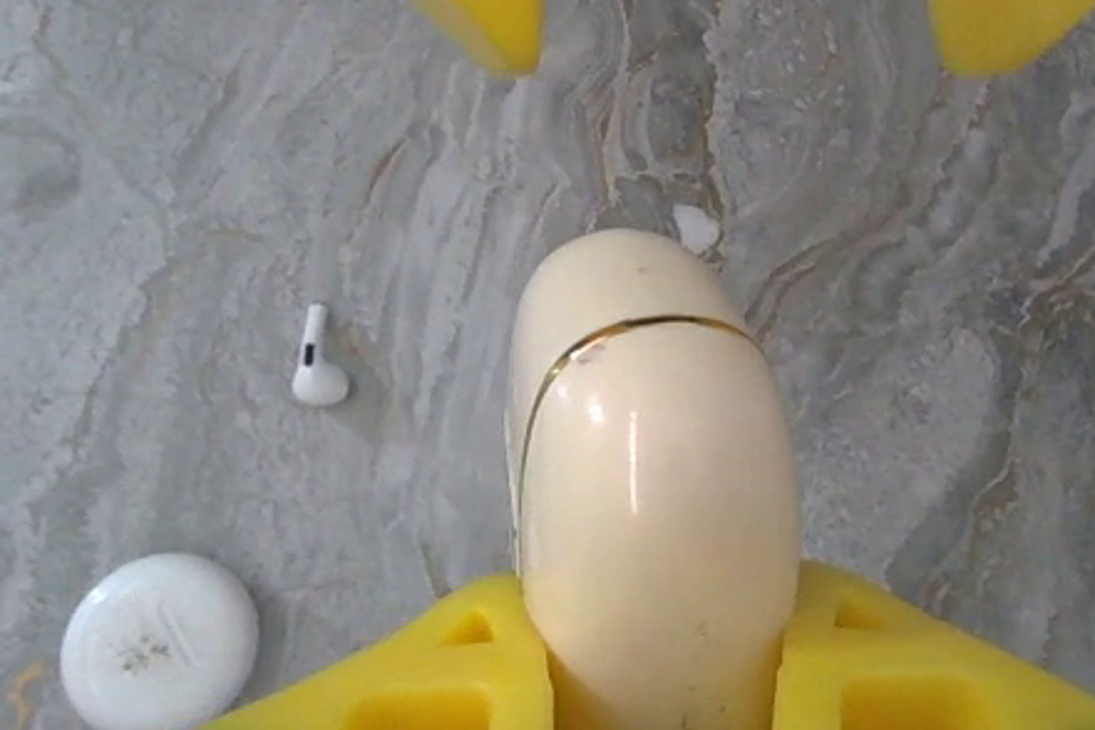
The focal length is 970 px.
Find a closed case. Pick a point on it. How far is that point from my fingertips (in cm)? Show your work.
Where the fingertips would meet: pixel (660, 630), depth ≈ 9.4 cm
Closed case: pixel (646, 460), depth ≈ 7.3 cm
Ahead = object depth - fingertip depth = 7.3 - 9.4 = -2.1 cm
Right of the fingertips ≈ -0.1 cm
Down from the fingertips ≈ -2.1 cm
Distance = √(ahead² + right² + down²) = √((-2.1)² + (-0.1)² + (-2.1)²) = 3.0 cm
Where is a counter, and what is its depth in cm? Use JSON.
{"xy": [100, 40], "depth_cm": 31.6}
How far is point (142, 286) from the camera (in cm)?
30.1
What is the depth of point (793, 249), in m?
0.37
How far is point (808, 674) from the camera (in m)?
0.07
